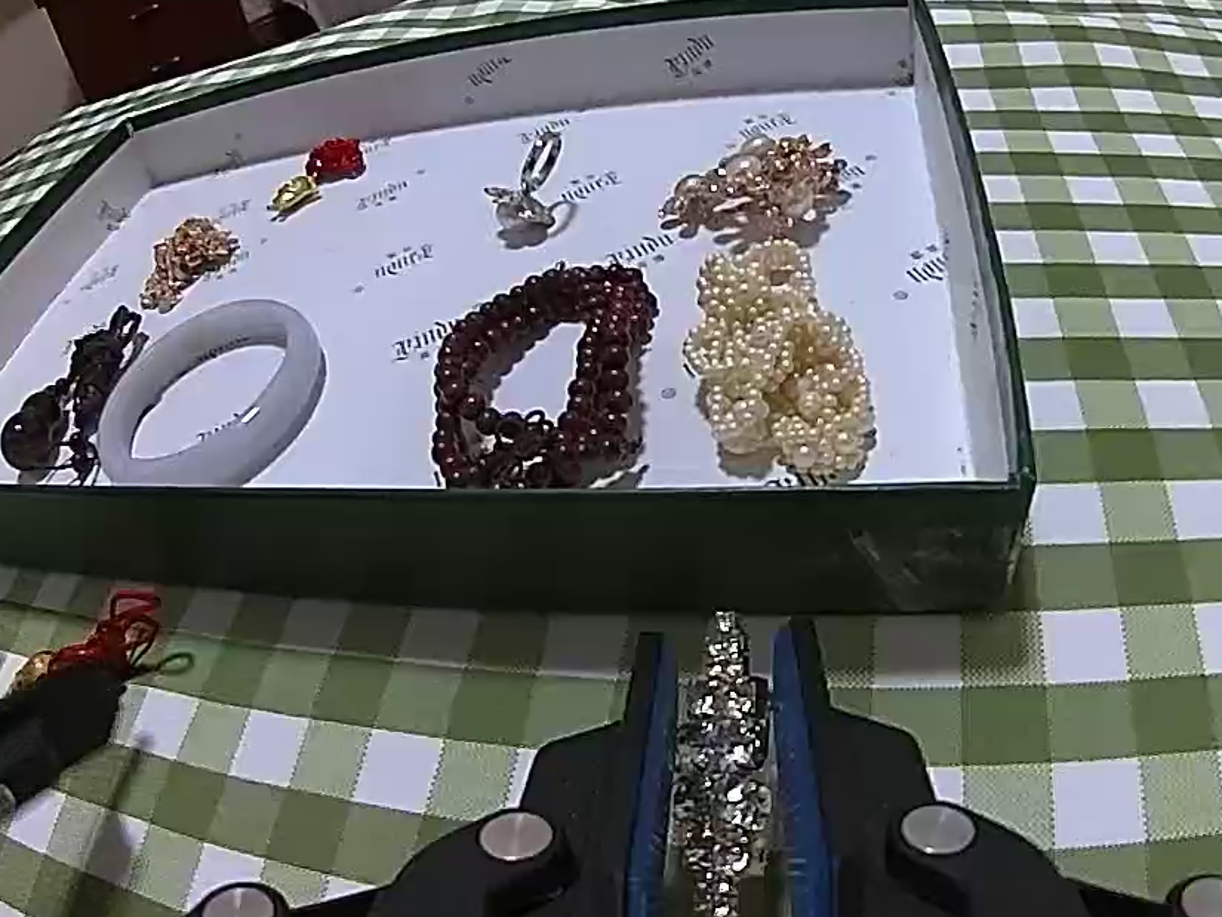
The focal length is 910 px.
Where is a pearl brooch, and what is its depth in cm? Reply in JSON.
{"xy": [784, 381], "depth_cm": 18.0}
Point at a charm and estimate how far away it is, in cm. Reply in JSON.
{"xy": [726, 708], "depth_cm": 12.6}
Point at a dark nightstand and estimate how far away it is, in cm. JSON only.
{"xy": [150, 14], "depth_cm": 166.3}
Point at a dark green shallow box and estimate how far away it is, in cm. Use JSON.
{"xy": [659, 88], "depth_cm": 30.2}
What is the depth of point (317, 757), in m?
0.148
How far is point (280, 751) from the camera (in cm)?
15.0
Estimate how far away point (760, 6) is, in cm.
28.0
